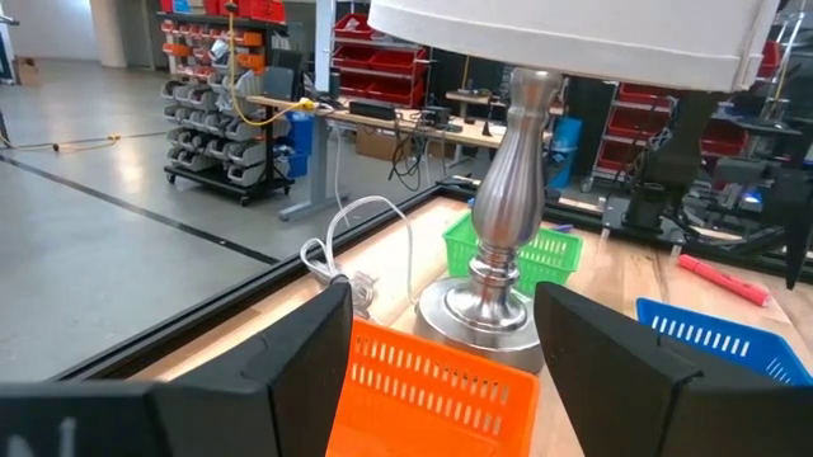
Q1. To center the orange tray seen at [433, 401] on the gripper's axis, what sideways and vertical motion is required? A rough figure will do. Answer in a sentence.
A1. The in-plane displacement from the gripper axis to the orange tray seen at [433, 401] amounts to 0.01 metres to the right and 0.16 metres down.

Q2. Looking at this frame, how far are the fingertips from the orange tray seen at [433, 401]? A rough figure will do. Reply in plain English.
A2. Straight-line range from the fingertips to the orange tray seen at [433, 401]: 0.21 metres.

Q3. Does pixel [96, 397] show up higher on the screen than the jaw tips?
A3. No.

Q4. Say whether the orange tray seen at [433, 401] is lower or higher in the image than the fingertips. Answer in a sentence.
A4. The orange tray seen at [433, 401] is lower in the image.

